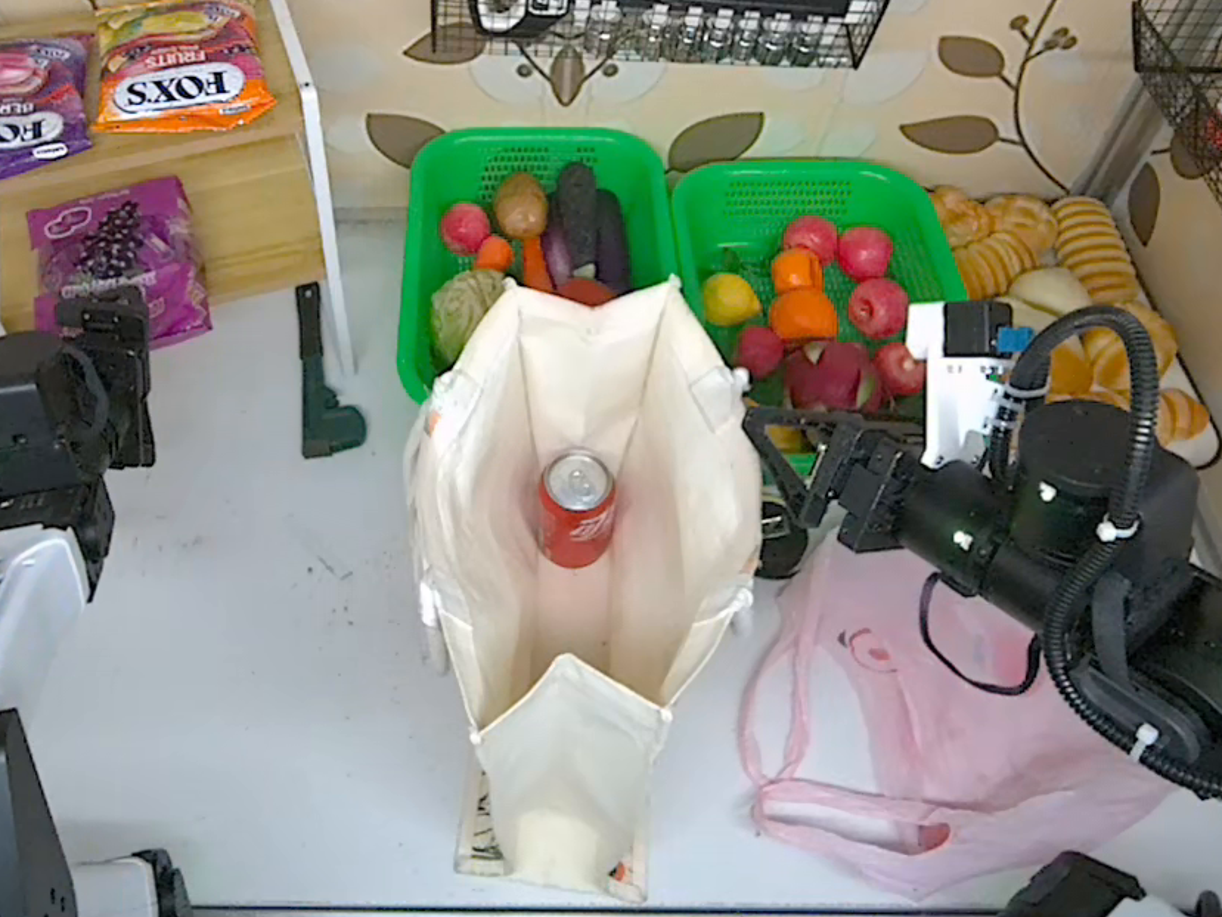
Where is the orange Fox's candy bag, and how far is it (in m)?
(189, 62), 0.827 m
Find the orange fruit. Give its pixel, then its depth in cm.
(802, 309), 107.4 cm
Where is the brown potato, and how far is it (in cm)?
(523, 207), 113.7 cm
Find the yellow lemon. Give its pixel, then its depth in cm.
(729, 300), 109.4 cm
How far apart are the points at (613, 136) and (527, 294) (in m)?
0.444
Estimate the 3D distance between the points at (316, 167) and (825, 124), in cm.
59.2
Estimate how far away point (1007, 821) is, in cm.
75.6
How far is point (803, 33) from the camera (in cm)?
88.7
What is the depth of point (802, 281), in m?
1.102
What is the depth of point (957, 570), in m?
0.560
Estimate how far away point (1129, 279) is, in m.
1.130
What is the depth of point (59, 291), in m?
0.865
